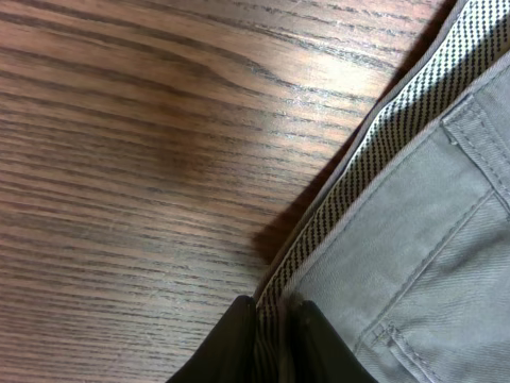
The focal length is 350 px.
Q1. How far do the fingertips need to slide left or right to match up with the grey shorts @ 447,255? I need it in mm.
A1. 69 millimetres right.

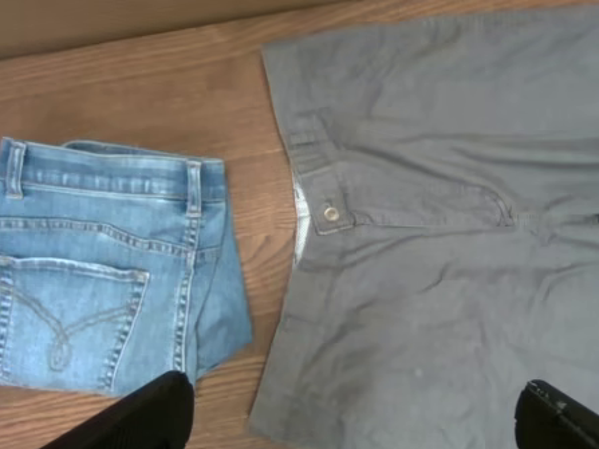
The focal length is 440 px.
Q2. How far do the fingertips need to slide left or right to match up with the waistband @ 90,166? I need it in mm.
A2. 251 millimetres left.

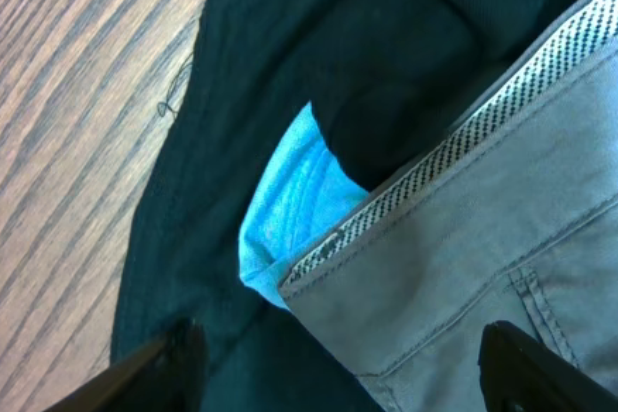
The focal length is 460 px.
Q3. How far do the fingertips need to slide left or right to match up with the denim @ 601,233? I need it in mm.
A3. 70 millimetres right.

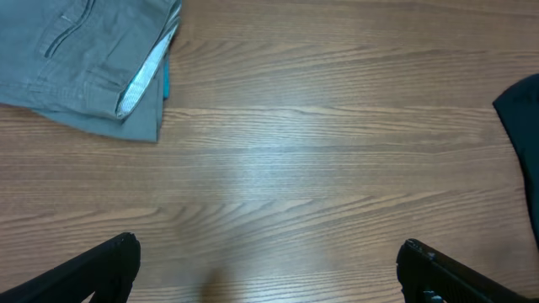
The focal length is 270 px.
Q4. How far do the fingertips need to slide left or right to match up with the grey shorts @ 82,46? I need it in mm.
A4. 259 millimetres left.

